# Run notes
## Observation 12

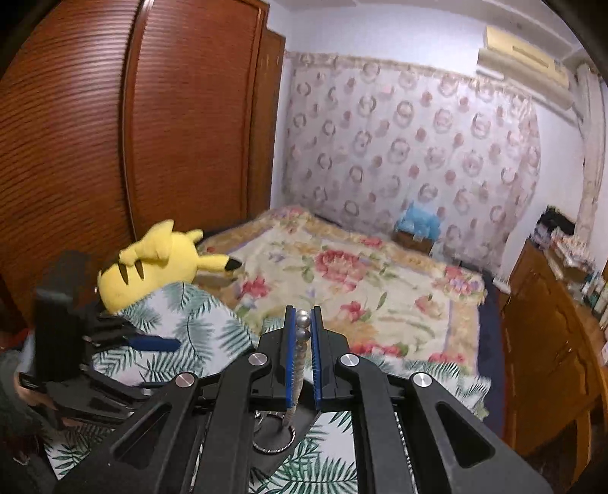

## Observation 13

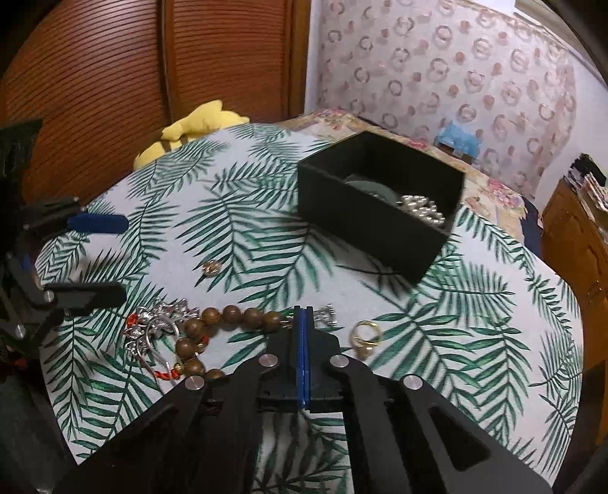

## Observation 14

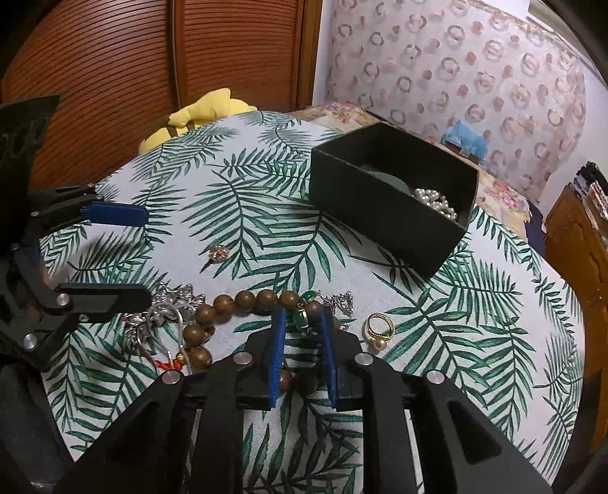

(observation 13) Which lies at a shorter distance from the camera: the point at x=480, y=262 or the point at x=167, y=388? the point at x=167, y=388
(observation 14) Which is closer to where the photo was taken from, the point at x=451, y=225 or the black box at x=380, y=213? the point at x=451, y=225
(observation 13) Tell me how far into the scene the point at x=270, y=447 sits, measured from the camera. 0.3 ft
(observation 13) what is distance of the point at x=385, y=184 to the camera 0.8 ft
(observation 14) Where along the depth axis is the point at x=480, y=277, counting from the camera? 0.5 ft
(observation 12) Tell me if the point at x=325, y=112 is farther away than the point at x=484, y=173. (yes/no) yes
